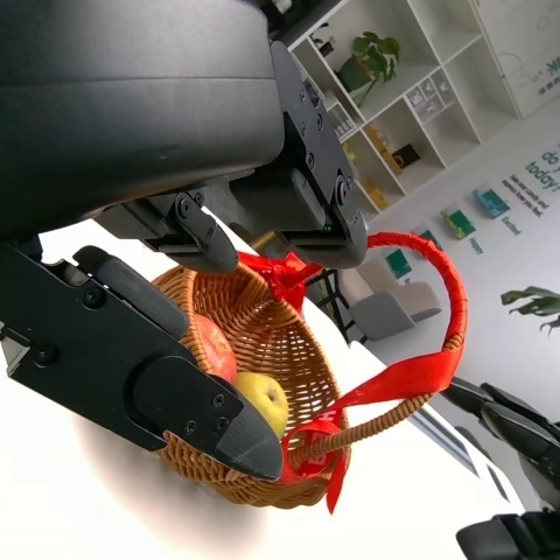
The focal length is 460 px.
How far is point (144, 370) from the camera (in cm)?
9.4
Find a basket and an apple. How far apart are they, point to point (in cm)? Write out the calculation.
Basket: pixel (273, 343), depth ~ 39.7 cm
Apple: pixel (263, 391), depth ~ 32.6 cm
Gap in the image plane ~ 2.5 cm
Depth gap = 39.7 - 32.6 = 7.1 cm
Distance = sqrt(gap in the image plane**2 + depth gap**2) = sqrt(2.5**2 + 7.1**2) = 7.5 cm
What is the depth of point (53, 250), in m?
0.36
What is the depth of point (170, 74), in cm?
7.0
